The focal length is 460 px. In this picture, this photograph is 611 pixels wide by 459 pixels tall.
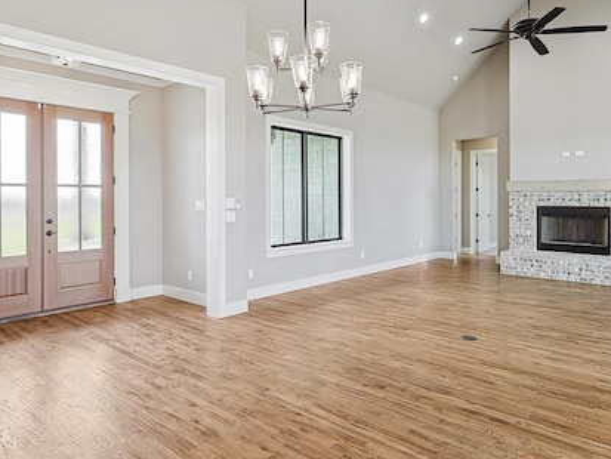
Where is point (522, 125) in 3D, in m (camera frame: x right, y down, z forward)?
(3.82, -1.83, 7.72)

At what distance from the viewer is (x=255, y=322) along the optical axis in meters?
5.11

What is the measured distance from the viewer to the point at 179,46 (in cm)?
468

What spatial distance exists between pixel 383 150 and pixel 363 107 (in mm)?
951

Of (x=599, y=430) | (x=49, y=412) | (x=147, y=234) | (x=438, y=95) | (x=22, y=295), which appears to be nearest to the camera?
(x=599, y=430)

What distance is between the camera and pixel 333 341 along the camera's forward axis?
437cm

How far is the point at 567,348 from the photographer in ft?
13.1

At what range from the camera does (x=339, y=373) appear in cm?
357

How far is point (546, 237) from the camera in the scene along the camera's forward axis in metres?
7.71

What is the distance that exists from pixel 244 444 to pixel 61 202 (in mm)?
4366

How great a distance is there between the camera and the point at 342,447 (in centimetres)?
252

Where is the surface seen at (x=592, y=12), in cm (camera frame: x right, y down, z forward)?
(463, -350, 695)

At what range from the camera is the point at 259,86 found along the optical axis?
4.15 m

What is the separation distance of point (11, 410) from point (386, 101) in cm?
720

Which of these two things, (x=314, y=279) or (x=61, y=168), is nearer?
(x=61, y=168)

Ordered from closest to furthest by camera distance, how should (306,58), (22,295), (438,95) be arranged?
1. (306,58)
2. (22,295)
3. (438,95)

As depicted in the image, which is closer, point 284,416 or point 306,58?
point 284,416

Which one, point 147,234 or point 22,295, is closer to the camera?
point 22,295

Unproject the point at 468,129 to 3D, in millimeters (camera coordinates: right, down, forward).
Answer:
(3488, -2141, 9489)

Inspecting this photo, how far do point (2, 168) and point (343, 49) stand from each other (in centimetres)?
468

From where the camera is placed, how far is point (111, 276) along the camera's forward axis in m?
6.21

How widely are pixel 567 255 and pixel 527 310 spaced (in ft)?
8.51

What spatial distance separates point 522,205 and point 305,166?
12.9 feet
